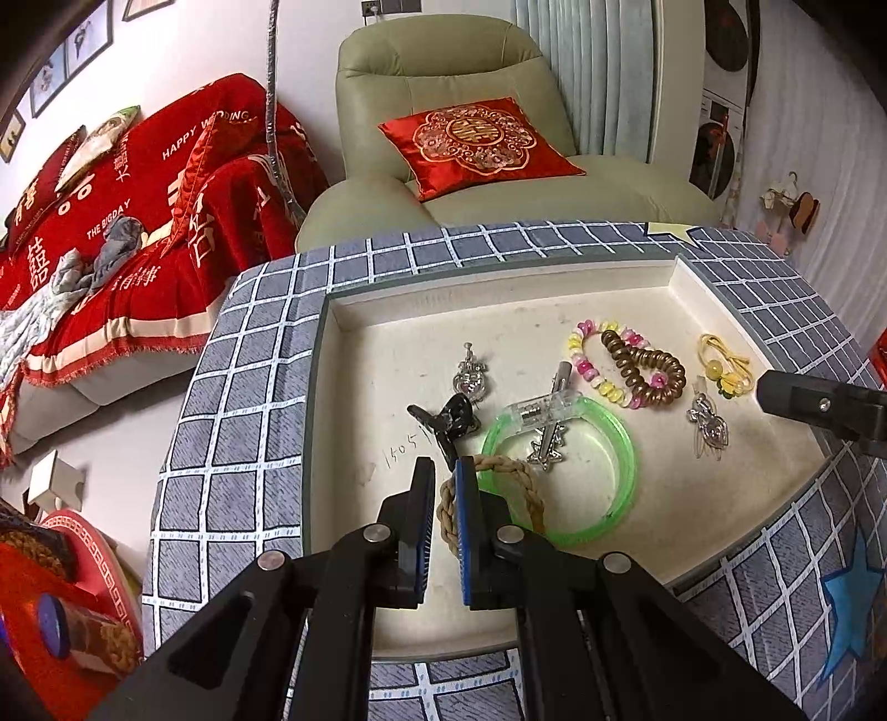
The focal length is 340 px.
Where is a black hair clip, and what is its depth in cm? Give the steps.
Location: (454, 421)
Opposite edges: (435, 435), (472, 408)
Span in the image = sqrt((472 - 435)^2 + (435 - 408)^2) = 46 px
Real span: about 2.2 cm
Distance from the camera = focal length * real span / span in the image = 340 * 2.2 / 46 = 16.3 cm
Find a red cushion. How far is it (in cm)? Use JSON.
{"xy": [460, 146], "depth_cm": 66.8}
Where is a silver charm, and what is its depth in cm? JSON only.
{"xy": [469, 381], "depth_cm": 19.1}
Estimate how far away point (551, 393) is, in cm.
18.8
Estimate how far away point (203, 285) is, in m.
0.588
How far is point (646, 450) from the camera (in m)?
0.160
